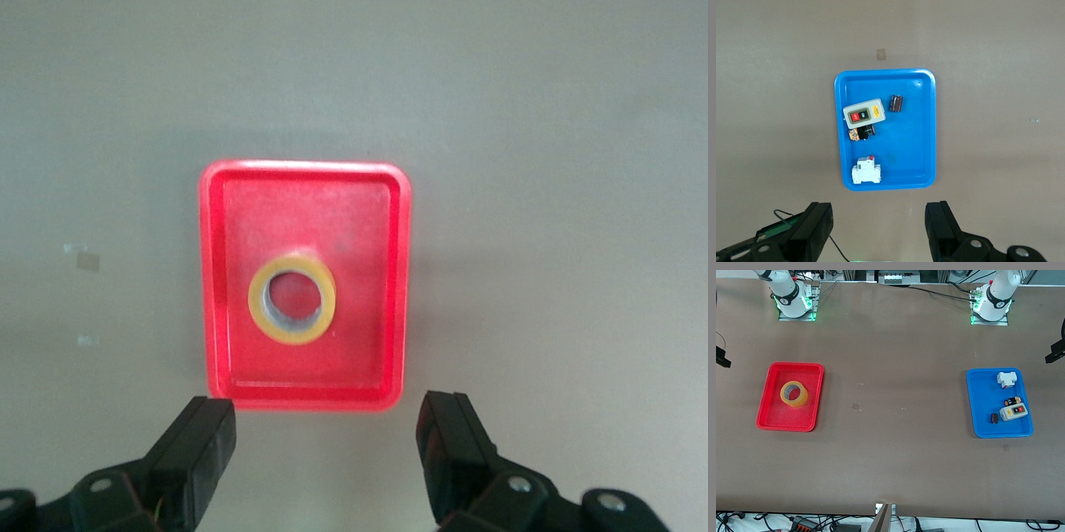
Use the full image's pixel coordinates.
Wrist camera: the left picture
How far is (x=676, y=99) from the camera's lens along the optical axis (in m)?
0.543

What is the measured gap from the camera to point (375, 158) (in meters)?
0.555

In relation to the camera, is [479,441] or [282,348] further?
[282,348]

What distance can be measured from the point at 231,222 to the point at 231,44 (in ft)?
0.722

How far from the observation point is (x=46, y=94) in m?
0.537

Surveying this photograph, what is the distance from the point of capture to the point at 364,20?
20.63 inches

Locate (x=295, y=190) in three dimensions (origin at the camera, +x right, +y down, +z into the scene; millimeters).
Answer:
(-80, -101, 559)

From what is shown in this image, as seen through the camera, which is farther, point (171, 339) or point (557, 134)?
point (171, 339)

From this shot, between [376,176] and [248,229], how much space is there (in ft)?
0.602

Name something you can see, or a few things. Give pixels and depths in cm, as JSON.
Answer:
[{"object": "red tray", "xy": [365, 222], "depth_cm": 56.8}, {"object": "tape", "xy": [261, 305], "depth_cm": 54.3}]

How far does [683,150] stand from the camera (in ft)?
1.820

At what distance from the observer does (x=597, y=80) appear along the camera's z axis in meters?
0.538

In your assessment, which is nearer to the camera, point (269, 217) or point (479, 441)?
point (479, 441)

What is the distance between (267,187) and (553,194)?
378mm

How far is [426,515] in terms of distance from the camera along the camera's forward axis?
65.4 cm

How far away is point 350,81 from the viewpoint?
1.761 ft

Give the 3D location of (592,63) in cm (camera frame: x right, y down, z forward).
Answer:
(29.7, -25.7, 53.5)

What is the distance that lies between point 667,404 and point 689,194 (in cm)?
30.3
